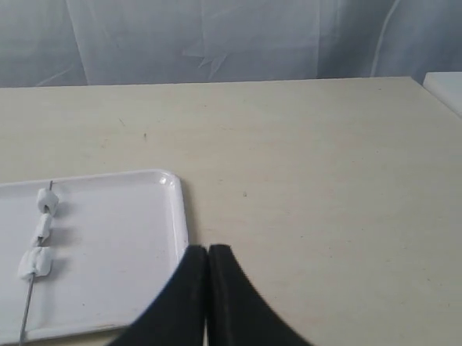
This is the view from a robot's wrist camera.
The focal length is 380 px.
<question>From this vantage point, how far off is the tray located at (118, 241) in centimeters?</question>
<answer>35.7 cm from the camera.</answer>
<question>The tray located at (118, 241): left or right of the hand?</question>
<answer>Left, as far as I can tell.</answer>
